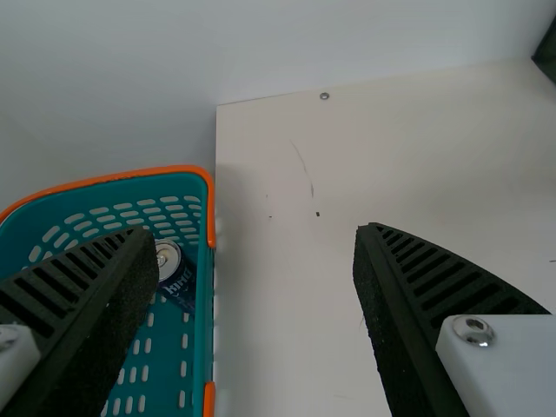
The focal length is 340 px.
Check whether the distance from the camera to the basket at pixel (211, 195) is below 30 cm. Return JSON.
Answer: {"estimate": false}
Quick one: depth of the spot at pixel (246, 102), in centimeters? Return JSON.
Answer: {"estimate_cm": 53.0}
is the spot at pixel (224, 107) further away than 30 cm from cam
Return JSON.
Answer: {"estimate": true}
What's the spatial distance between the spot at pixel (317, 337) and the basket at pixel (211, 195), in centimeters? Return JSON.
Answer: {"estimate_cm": 18.5}
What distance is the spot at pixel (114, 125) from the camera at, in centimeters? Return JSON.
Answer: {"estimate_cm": 54.7}
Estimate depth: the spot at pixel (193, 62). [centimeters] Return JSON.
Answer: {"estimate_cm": 46.8}
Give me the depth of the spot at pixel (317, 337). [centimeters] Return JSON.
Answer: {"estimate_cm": 34.0}
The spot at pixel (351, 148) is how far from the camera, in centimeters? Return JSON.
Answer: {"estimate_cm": 45.8}
